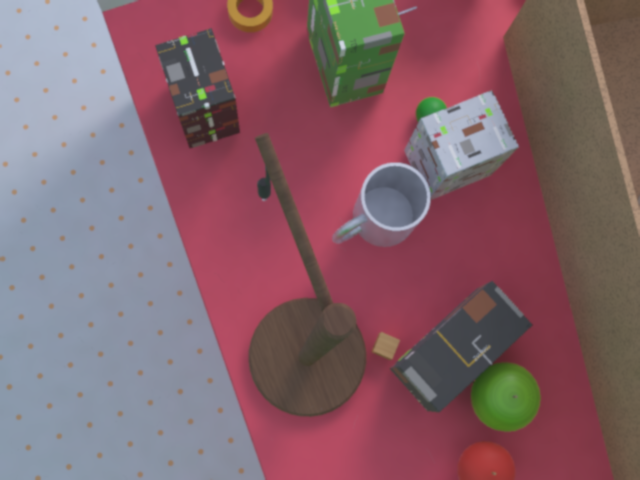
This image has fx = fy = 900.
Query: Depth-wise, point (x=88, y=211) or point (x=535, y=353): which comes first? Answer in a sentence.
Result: It's point (x=535, y=353).
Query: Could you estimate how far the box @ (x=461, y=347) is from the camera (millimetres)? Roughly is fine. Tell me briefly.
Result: Roughly 913mm from the viewpoint.
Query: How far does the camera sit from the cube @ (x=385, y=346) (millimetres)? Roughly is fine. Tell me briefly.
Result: Depth: 963mm.
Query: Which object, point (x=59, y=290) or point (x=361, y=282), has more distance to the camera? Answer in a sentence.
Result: Point (x=59, y=290) is further away.
